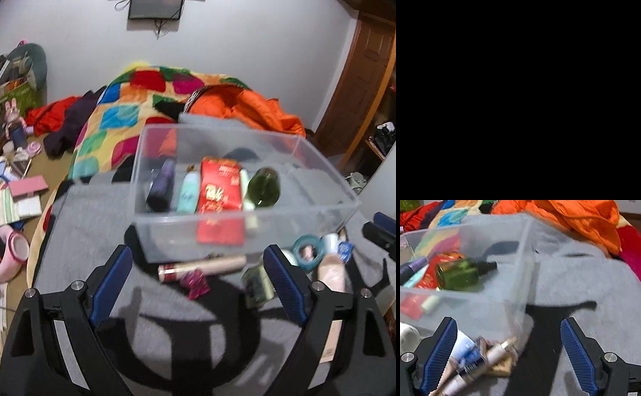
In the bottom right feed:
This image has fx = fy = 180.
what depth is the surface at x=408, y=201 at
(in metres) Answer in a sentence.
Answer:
The surface at x=408, y=201 lies at roughly 1.379 m from the camera.
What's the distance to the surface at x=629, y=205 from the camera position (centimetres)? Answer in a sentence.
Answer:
The camera sees the surface at x=629, y=205 at a depth of 150.1 cm.
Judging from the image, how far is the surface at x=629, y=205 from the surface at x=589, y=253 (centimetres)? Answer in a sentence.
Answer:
The surface at x=629, y=205 and the surface at x=589, y=253 sit about 175.9 cm from each other.
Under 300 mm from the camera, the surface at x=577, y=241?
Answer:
no
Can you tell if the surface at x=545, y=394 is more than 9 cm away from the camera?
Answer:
yes
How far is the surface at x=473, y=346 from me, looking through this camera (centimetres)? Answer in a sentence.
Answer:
The depth of the surface at x=473, y=346 is 16.0 cm.
